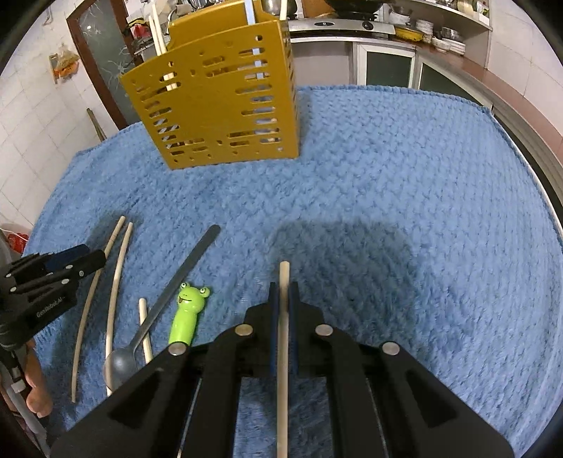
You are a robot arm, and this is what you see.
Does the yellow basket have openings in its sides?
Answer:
Yes, the sides of the yellow basket have rows of slots.
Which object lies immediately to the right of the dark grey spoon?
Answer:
The utensil with the green, animal-shaped handle lies immediately to the right of the dark grey spoon.
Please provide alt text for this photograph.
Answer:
A robotic gripper is positioned above a blue cloth-covered surface holding chopsticks, a dark spoon, a green-handled utensil and a yellow basket.
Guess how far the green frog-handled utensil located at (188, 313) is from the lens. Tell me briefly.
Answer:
Roughly 121mm.
